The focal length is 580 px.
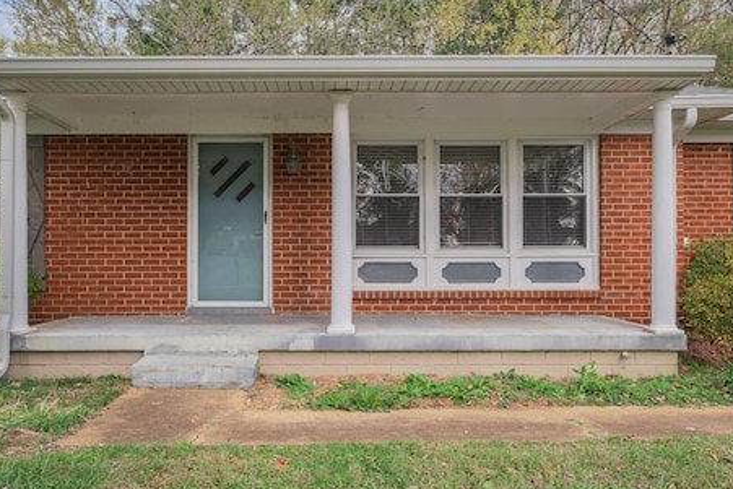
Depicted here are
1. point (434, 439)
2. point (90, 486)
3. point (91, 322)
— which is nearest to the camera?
point (90, 486)

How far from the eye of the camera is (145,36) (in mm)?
17832

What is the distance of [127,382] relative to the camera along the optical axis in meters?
5.28

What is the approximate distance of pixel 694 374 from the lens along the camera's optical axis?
5830mm

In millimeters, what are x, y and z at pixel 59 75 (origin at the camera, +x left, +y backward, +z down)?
(2808, -5149, -1542)

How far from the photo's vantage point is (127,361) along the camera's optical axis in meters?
5.51

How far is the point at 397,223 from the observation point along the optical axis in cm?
733

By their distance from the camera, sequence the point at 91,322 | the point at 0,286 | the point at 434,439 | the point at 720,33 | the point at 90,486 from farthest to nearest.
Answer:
the point at 720,33 → the point at 91,322 → the point at 0,286 → the point at 434,439 → the point at 90,486

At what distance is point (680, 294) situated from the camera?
23.3 feet

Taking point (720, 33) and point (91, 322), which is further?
point (720, 33)

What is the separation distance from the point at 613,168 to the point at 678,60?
6.75 ft

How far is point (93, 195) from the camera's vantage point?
6.81 metres

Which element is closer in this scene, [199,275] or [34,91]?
[34,91]

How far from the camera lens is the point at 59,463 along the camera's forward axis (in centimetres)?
311

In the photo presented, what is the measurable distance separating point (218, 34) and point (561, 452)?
17208 mm

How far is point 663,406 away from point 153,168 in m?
5.91

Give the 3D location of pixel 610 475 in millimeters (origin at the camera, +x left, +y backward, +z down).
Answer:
(-1330, -3199, 1268)

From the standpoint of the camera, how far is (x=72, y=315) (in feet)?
22.2

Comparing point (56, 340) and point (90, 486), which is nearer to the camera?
point (90, 486)

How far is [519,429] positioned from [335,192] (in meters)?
2.77

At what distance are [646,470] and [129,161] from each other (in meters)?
6.19

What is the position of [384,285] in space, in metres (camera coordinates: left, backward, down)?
(-0.21, -7.23, 0.51)

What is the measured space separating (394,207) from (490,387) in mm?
2856
